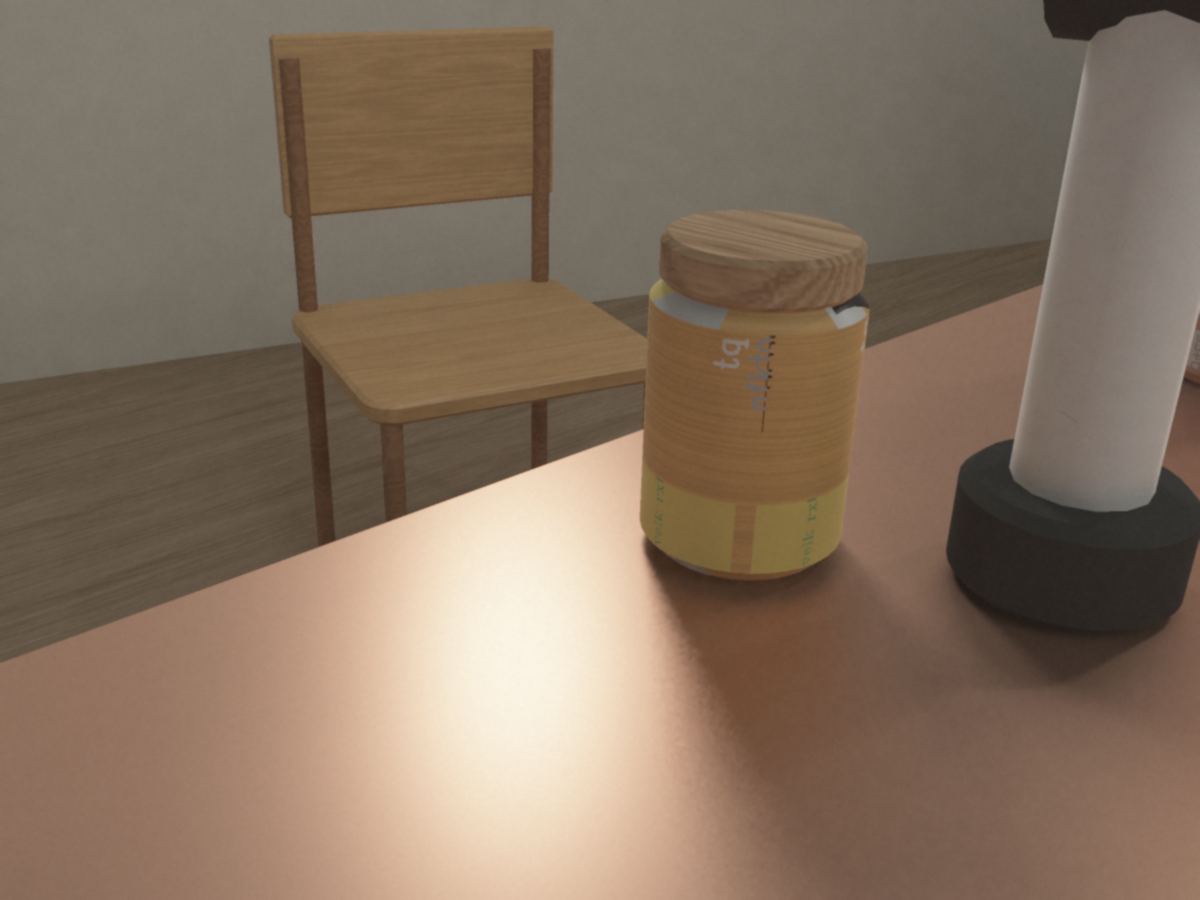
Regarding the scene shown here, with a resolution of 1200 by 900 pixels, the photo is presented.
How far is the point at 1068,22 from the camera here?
31.8cm

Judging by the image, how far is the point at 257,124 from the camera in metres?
2.768

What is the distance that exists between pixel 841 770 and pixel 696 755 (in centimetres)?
3.6

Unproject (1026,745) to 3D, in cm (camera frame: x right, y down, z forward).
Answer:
(10.9, 7.5, 31.3)

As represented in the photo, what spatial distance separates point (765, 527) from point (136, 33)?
2601mm

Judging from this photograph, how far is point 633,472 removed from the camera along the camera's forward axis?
1.479ft

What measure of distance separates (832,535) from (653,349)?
82 mm

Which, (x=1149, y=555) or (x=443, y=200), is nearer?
(x=1149, y=555)

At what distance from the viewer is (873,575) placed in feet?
1.273

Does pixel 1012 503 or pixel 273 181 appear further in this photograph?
pixel 273 181

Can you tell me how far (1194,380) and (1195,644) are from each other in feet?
0.748

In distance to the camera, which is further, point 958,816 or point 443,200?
point 443,200

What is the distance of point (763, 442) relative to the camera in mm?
357

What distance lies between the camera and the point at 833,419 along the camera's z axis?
0.362 meters

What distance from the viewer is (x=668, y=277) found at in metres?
0.358

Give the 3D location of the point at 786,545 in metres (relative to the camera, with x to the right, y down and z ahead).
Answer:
(0.057, 0.029, 0.373)

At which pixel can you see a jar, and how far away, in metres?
(752, 390), 0.350 metres

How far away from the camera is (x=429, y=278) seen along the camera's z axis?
310.8cm
